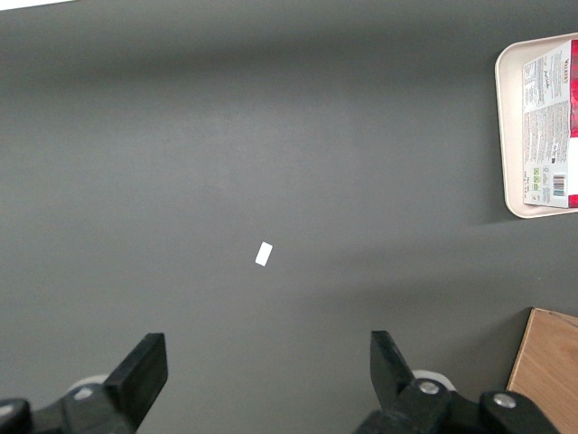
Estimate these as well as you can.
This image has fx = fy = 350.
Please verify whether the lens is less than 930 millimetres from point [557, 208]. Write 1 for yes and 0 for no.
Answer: 1
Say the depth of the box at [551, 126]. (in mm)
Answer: 464 millimetres
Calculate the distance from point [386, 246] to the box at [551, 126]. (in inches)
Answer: 10.8 inches
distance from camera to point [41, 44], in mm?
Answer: 552 millimetres
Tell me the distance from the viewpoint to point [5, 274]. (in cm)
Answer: 58.1 centimetres
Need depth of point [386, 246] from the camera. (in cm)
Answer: 56.5 centimetres
